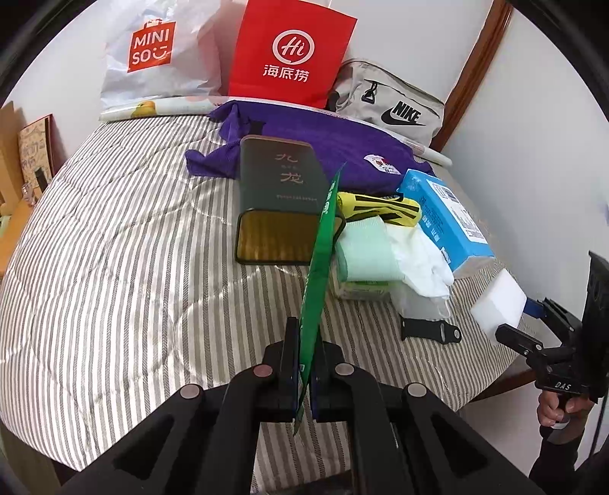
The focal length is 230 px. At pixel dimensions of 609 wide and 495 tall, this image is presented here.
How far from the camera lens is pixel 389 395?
64 millimetres

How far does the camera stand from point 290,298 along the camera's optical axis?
189 millimetres

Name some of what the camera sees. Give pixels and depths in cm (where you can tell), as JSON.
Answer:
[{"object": "striped bed", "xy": [125, 243], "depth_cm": 16.9}, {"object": "grey bag", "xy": [388, 103], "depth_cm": 43.4}, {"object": "purple garment", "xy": [335, 145], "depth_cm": 37.6}, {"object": "pale green cloth", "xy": [364, 251], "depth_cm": 19.3}, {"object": "red paper bag", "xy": [289, 53]}, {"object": "flat green packet", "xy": [318, 259], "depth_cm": 9.7}]

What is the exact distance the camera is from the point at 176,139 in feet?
0.920

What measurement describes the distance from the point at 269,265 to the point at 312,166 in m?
0.097

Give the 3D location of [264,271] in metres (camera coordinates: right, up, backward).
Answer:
(-0.031, -0.006, -0.196)

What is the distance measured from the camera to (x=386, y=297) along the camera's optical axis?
20.5 centimetres

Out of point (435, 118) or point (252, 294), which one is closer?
point (252, 294)

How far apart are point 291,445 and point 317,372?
0.097 metres

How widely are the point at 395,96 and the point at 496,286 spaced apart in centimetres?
50.3

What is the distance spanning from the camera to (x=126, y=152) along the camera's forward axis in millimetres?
239

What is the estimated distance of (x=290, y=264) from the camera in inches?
8.07

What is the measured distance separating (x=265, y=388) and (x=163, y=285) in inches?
5.37

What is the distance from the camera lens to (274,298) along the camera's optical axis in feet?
0.605

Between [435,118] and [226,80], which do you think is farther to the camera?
[435,118]

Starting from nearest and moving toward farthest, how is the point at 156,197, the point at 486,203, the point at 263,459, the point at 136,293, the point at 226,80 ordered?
the point at 263,459, the point at 136,293, the point at 156,197, the point at 226,80, the point at 486,203

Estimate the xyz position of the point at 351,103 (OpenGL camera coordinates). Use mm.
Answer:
(120, 378, -447)

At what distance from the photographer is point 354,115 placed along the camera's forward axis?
0.459 metres
